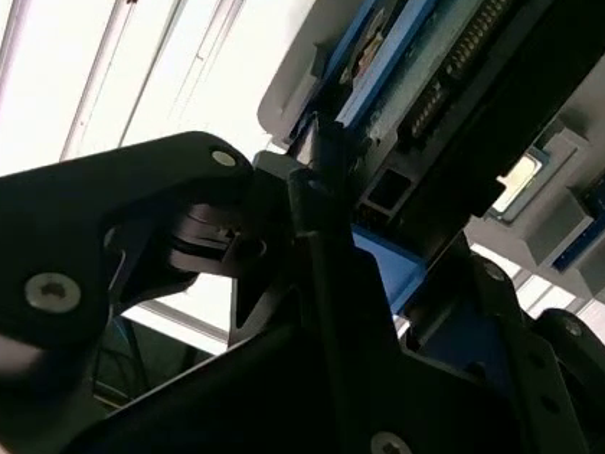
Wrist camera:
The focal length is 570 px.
- What's the distance from my viewpoint to the spot at pixel (265,339)? Answer in centimeters. Reply in plain English.
- Depth: 9 cm.
- What's the distance from my viewpoint to the spot at pixel (381,199)? Answer in centimeters. Reply in plain English.
- Depth: 12 cm.
- What's the distance from my viewpoint to the spot at pixel (177,190)? Answer in centimeters. Reply in plain English.
- Depth: 10 cm.
- What's the distance from my viewpoint to the spot at pixel (393,235)? Answer in centimeters. Reply in plain English.
- Depth: 13 cm.
- What's the distance from my viewpoint to the spot at pixel (111,42)? Answer in centimeters. Reply in plain English.
- Depth: 26 cm.
- What's the distance from my viewpoint to the spot at pixel (336,162)? Answer in centimeters. Reply in plain English.
- Depth: 14 cm.
- From where this photo was taken, how far away is the spot at pixel (297,284)? Answer in centimeters. Reply in plain English.
- Approximately 9 cm.
